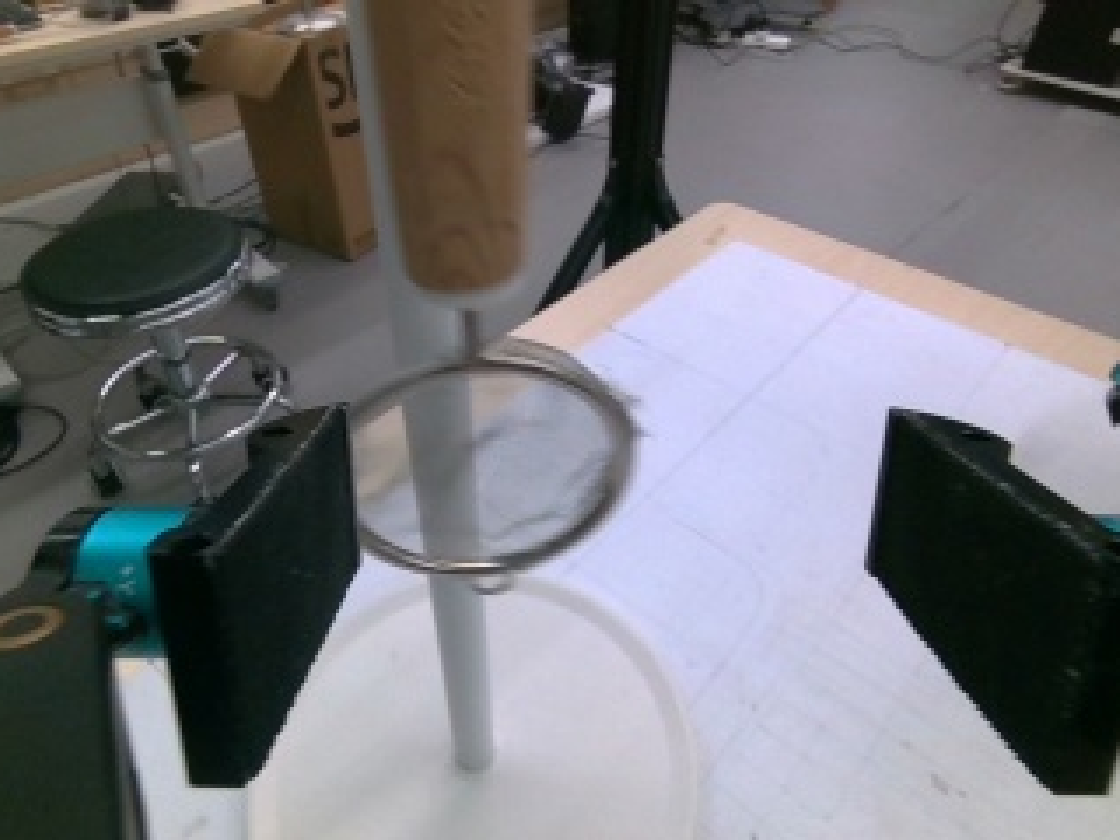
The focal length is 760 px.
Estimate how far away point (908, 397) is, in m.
0.568
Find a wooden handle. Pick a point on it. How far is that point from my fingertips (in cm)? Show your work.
Where the fingertips would meet: pixel (607, 470), depth ~ 11.4 cm
Wooden handle: pixel (453, 43), depth ~ 13.8 cm
Ahead = object depth - fingertip depth = 13.8 - 11.4 = 2.4 cm
Right of the fingertips ~ -2.6 cm
Down from the fingertips ~ -7.6 cm
Straight-line distance = sqrt(ahead**2 + right**2 + down**2) = sqrt(2.4**2 + (-2.6)**2 + (-7.6)**2) = 8.4 cm
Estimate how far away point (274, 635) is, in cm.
7.8
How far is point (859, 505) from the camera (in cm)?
48.7
